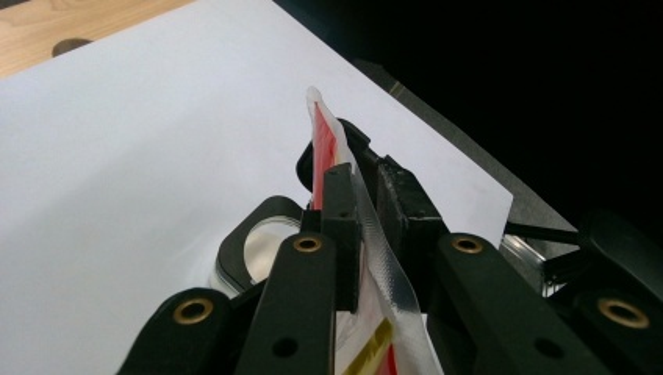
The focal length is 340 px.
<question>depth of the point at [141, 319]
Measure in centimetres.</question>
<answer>I'd say 25.4 centimetres.</answer>
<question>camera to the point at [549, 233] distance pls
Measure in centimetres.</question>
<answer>132.5 centimetres.</answer>
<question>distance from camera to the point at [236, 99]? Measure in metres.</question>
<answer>Its depth is about 0.383 metres.</answer>
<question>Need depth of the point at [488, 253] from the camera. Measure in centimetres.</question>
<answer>It's 7.1 centimetres away.</answer>
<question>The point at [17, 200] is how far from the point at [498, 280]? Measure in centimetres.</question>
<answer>About 33.5 centimetres apart.</answer>
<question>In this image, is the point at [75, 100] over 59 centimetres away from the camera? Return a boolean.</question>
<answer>false</answer>
